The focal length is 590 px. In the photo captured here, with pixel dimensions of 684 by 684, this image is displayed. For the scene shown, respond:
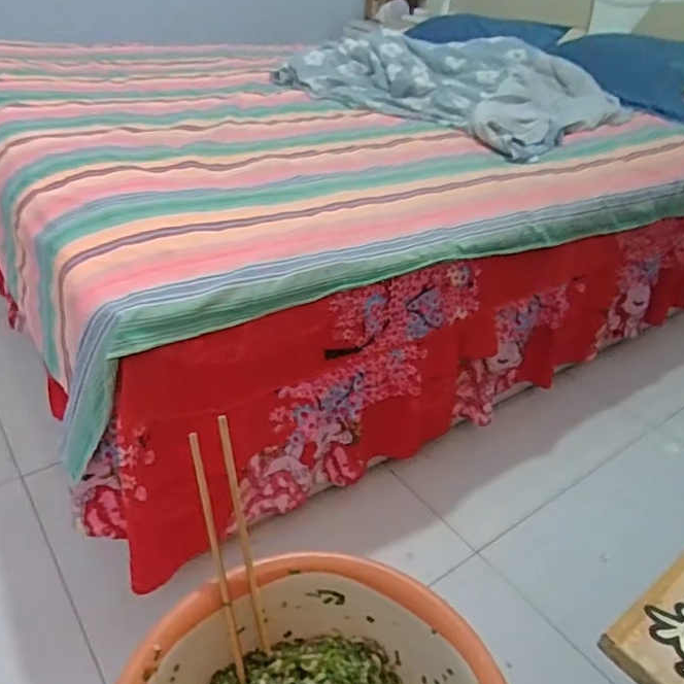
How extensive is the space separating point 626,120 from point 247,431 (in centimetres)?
151.4

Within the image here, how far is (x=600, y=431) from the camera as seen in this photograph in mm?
1320

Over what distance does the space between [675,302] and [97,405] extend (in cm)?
151.5

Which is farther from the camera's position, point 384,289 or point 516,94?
point 516,94

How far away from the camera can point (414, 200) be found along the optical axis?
1053 mm

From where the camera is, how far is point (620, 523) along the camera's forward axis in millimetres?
1090

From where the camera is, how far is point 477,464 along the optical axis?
1.19m

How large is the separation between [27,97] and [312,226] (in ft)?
2.96

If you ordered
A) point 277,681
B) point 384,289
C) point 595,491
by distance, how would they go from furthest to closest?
point 595,491 > point 384,289 > point 277,681

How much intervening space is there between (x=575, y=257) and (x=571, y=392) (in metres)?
0.38

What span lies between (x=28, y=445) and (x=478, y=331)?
90.0cm

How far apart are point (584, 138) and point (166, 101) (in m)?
1.08

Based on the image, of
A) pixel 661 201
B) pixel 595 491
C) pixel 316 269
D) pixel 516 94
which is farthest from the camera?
pixel 516 94

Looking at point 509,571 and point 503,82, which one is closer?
point 509,571

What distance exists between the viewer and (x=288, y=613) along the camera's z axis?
21.30 inches

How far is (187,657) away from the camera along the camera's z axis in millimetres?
482

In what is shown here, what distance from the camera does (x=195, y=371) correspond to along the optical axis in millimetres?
753

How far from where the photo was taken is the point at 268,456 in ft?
3.07

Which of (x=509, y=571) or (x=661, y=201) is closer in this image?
(x=509, y=571)

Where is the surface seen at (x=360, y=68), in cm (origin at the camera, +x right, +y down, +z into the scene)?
(5.3, -80.4, 174.1)

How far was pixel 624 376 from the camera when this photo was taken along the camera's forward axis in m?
1.53

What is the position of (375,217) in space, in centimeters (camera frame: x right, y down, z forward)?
(5.6, -20.7, 98.7)

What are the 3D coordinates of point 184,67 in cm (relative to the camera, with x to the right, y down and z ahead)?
(-46.8, -81.7, 176.3)
